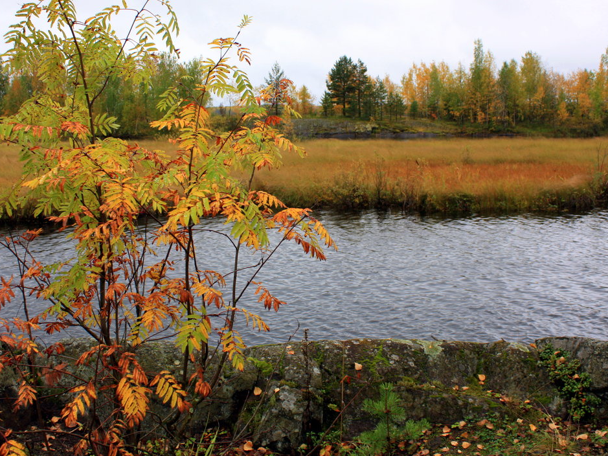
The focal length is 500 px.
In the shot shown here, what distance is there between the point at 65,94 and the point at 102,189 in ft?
3.56

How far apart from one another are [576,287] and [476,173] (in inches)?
499

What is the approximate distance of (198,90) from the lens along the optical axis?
4076 mm

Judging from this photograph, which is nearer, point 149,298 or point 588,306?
point 149,298

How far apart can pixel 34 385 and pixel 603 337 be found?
328 inches

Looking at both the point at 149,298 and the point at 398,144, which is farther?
the point at 398,144

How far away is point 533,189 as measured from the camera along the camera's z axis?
793 inches

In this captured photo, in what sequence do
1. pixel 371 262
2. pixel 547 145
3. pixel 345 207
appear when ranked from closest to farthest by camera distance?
pixel 371 262 < pixel 345 207 < pixel 547 145

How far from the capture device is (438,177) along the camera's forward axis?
22194 millimetres

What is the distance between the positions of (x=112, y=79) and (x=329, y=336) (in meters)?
5.72

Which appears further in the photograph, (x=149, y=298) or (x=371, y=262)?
(x=371, y=262)

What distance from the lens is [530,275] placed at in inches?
457

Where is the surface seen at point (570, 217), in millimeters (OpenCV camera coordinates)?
(9653, -386, 18223)

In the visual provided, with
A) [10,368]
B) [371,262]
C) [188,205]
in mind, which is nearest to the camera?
[188,205]

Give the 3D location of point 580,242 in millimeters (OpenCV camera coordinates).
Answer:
(7910, 418, 14412)

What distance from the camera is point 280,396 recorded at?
16.1 ft

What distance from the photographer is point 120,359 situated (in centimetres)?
328

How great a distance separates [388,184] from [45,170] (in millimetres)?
18016

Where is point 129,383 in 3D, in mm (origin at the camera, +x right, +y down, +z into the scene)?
(-1170, 1046, 3331)

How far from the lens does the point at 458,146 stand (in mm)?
38700

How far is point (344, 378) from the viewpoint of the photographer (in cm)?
466

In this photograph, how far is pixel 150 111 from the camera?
53.8 metres

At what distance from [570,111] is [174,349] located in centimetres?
8841
